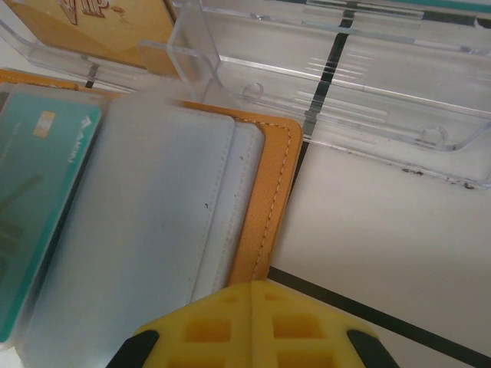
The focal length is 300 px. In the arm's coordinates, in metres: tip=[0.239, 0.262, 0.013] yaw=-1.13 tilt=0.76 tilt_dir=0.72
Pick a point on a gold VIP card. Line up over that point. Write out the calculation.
Gold VIP card: pixel (100, 28)
Going straight down, the gripper lands at: (255, 297)
Offset right in the image: about -0.051 m
Offset up in the image: about 0.095 m
Image right, in the arm's axes = (cos(yaw), sin(yaw)) = (cos(-1.13), sin(-1.13)) = (0.427, -0.904)
Image up, in the arm's axes = (-sin(yaw), cos(yaw)) = (0.904, 0.427)
Move = offset right * image right + offset up * image up = -0.051 * (0.427, -0.904) + 0.095 * (0.904, 0.427) = (0.064, 0.087) m
Goal = tip + move = (0.239, 0.262) + (0.064, 0.087) = (0.303, 0.349) m
Length of the move = sqrt(0.064^2 + 0.087^2) = 0.108 m
Already lined up (within 0.02 m)? 0.108 >= 0.02, so no
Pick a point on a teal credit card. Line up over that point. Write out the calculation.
Teal credit card: pixel (47, 133)
Going straight down, the gripper lands at: (255, 297)
Offset right in the image: about -0.081 m
Offset up in the image: about 0.061 m
Image right, in the arm's axes = (cos(yaw), sin(yaw)) = (cos(-1.13), sin(-1.13)) = (0.427, -0.904)
Image up, in the arm's axes = (-sin(yaw), cos(yaw)) = (0.904, 0.427)
Move = offset right * image right + offset up * image up = -0.081 * (0.427, -0.904) + 0.061 * (0.904, 0.427) = (0.021, 0.099) m
Goal = tip + move = (0.239, 0.262) + (0.021, 0.099) = (0.260, 0.361) m
Length of the move = sqrt(0.021^2 + 0.099^2) = 0.101 m
Already lined up (within 0.02 m)? 0.101 >= 0.02, so no
